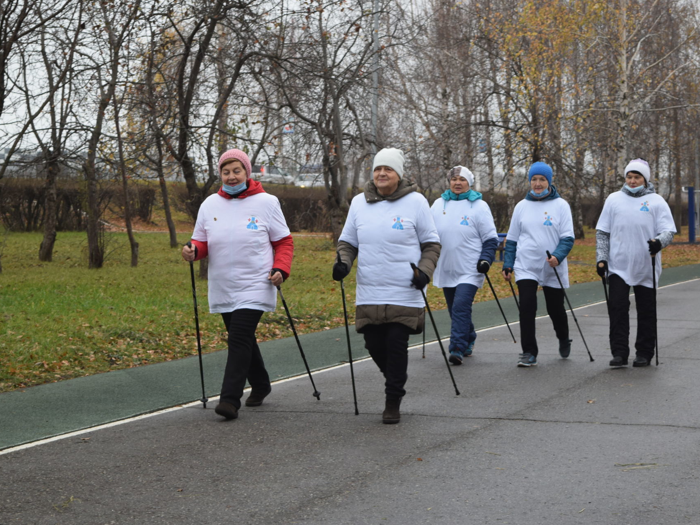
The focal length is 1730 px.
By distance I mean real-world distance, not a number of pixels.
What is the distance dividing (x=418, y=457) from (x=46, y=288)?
20894 mm

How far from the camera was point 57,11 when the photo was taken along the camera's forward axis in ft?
109

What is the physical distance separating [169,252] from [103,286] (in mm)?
22275

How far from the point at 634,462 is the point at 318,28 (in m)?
31.9

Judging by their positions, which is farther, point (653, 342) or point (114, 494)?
point (653, 342)

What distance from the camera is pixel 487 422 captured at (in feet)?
39.4

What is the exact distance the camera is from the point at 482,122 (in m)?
53.3

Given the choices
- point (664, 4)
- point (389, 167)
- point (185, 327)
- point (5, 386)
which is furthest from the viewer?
point (664, 4)

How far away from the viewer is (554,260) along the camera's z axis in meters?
16.0

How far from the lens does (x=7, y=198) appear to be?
2427 inches

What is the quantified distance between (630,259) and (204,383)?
13.7 feet

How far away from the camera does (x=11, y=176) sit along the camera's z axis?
57.9 metres

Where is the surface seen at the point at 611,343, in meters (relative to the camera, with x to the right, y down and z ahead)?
(2.45, 0.76, 16.20)

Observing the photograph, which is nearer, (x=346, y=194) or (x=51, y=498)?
(x=51, y=498)

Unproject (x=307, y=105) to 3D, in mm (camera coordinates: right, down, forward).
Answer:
(-1039, -3895, 42828)

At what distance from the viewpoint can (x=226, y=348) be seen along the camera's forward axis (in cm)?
1966

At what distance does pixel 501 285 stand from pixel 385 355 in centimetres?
2295

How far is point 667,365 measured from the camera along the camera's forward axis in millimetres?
16312

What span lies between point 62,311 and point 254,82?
16.7 m

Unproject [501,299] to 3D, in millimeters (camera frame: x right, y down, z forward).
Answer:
(2617, 639, 29965)

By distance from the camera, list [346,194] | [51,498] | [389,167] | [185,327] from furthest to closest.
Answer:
[346,194] > [185,327] > [389,167] > [51,498]

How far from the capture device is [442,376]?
1577cm

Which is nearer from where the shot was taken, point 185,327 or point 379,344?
point 379,344
